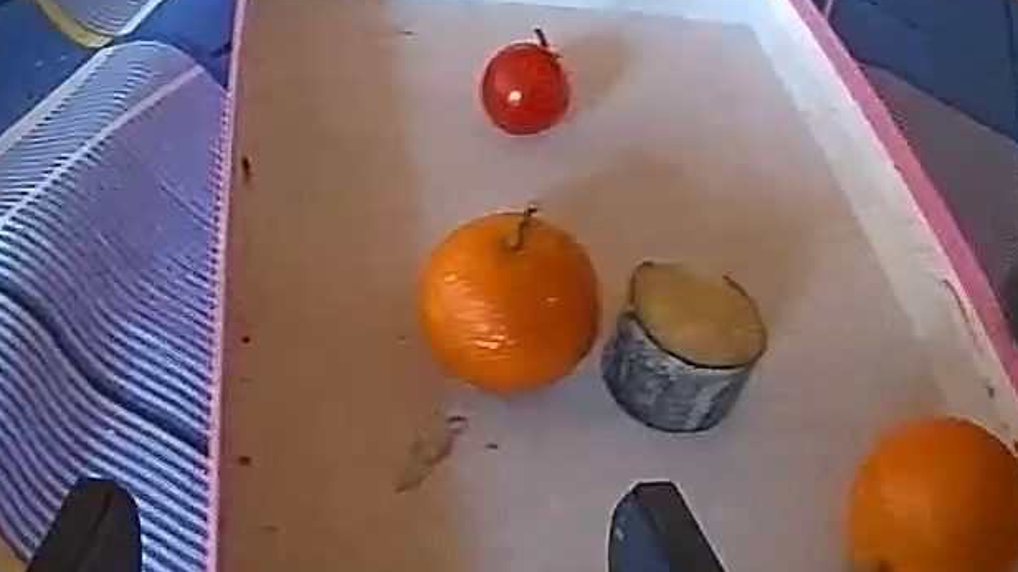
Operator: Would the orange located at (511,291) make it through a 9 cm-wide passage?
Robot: Yes.
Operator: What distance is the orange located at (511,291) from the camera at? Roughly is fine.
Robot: Approx. 20 cm.
